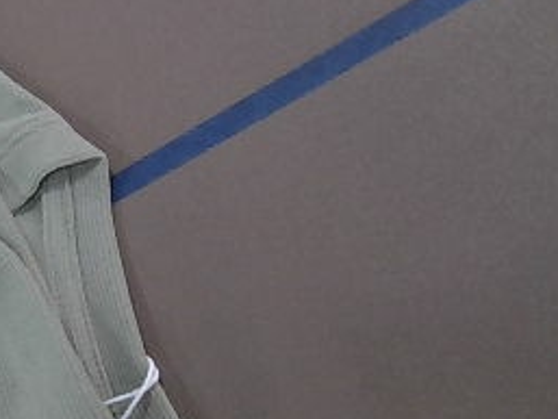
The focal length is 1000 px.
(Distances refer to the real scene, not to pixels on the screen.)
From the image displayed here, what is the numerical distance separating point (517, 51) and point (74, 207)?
0.142 meters

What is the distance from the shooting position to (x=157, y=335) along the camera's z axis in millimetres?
302

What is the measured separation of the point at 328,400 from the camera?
0.906 feet

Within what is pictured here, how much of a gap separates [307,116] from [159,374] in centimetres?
9.0

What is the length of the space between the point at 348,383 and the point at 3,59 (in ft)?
0.600

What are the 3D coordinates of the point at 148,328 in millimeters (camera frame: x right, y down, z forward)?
(-40, 36, 304)

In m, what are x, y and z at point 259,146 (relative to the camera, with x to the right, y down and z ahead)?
(-0.006, -0.019, 0.313)

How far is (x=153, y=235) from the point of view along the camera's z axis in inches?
12.40

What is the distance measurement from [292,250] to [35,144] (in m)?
0.103

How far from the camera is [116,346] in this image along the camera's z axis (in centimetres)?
30.4

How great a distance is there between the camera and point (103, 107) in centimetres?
34.1

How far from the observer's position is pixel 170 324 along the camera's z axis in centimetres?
30.2

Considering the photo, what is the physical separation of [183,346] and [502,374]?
9.1cm

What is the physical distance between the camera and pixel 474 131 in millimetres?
292

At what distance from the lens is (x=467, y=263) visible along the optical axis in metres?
0.278

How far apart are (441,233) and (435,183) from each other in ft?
0.049

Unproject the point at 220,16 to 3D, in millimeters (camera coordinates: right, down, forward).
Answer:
(-20, -63, 338)

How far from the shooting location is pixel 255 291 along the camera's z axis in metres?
0.296
